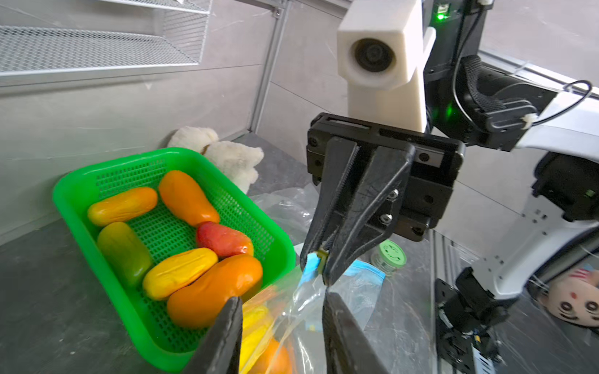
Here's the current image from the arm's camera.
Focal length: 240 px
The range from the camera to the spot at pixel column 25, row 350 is 29.2 cm.
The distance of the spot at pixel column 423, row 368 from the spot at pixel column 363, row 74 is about 54.6 cm.
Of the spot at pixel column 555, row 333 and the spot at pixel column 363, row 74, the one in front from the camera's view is the spot at pixel column 363, row 74.
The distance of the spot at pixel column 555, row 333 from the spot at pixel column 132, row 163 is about 106.7 cm.
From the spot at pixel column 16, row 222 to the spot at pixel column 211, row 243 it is 33.0 cm.
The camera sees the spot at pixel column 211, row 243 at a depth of 44.3 cm.
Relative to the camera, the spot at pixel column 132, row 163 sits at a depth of 45.6 cm.
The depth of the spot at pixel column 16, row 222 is 38.5 cm.
